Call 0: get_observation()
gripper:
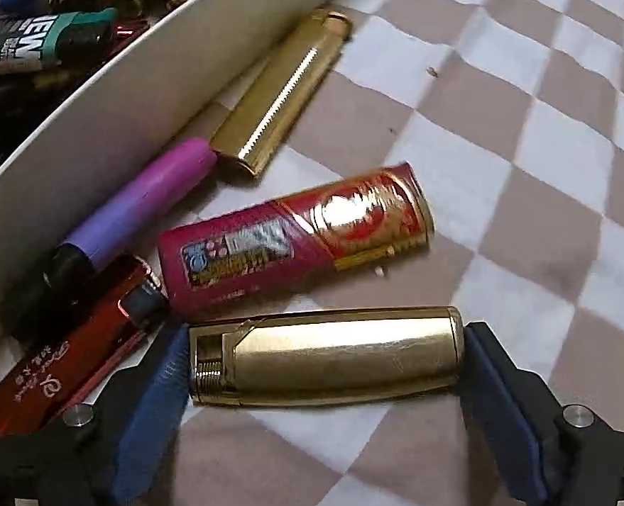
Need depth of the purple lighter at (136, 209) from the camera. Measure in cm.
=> Approximately 12.1 centimetres.
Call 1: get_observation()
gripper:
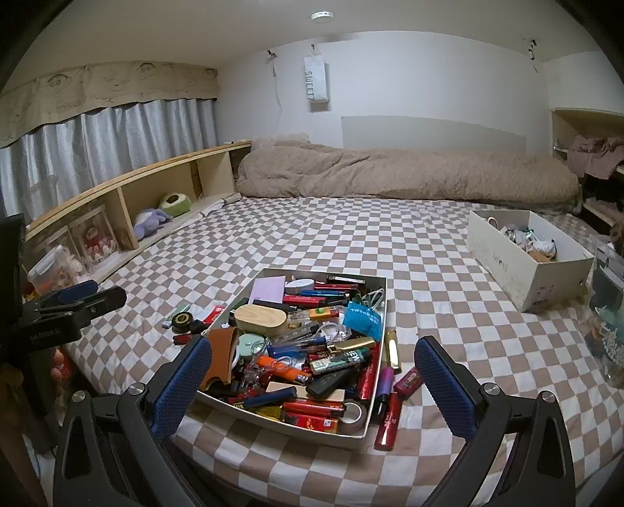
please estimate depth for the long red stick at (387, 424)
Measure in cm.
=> Approximately 23.6 centimetres.
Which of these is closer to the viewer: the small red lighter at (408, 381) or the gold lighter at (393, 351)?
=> The small red lighter.
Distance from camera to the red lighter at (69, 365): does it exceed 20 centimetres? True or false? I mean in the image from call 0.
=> False.
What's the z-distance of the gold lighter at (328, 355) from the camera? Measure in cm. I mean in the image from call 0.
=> Approximately 10.7 centimetres.
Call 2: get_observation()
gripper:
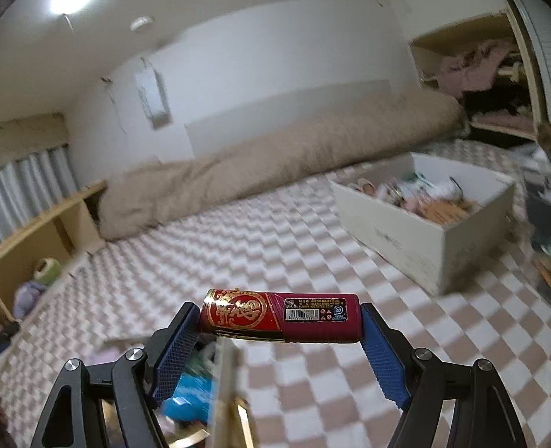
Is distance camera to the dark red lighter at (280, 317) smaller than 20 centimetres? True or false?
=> True.
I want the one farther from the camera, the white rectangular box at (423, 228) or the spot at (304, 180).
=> The spot at (304, 180).
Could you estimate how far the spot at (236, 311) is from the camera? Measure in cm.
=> Approximately 10.6 centimetres.
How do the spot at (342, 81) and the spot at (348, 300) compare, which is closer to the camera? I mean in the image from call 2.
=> The spot at (348, 300).
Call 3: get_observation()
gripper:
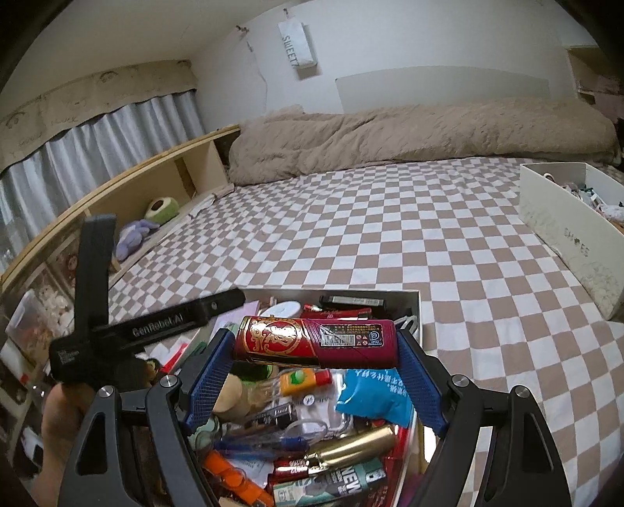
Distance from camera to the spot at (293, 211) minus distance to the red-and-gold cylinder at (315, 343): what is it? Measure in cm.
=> Approximately 56.8 centimetres.
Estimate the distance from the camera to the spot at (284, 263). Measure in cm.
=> Approximately 47.1 centimetres.
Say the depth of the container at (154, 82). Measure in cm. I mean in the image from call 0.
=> Approximately 11.4 centimetres.
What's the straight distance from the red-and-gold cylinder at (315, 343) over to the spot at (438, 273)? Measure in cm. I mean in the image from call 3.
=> Approximately 28.5 centimetres.
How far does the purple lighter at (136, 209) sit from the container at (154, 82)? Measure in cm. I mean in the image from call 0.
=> Approximately 3.7 centimetres.
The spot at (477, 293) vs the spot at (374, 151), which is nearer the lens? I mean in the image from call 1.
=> The spot at (477, 293).
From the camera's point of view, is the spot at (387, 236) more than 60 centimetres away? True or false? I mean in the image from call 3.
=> False.
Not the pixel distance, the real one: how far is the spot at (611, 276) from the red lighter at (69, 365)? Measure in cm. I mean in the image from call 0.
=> Approximately 17.1 centimetres.
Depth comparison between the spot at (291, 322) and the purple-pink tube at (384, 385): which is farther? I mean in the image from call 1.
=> The spot at (291, 322).
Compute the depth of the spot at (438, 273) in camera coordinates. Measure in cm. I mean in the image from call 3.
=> Approximately 32.3 centimetres.
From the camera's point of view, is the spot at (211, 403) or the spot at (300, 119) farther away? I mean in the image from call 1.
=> The spot at (300, 119).
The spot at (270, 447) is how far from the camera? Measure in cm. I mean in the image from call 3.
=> Approximately 15.2 centimetres.
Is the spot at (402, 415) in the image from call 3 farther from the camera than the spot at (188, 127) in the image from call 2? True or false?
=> False.
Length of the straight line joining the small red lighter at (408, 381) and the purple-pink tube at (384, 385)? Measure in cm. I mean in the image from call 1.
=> Approximately 3.3 centimetres.
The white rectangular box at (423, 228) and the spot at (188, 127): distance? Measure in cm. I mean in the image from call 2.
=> Approximately 124.8 centimetres.
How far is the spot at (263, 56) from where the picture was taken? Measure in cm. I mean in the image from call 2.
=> Approximately 105.2 centimetres.
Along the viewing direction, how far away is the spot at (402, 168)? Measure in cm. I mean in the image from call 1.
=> Approximately 102.7 centimetres.
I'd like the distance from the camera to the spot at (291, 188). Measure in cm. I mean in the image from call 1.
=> Approximately 115.9 centimetres.
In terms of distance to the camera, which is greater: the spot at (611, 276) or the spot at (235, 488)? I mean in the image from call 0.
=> The spot at (611, 276).
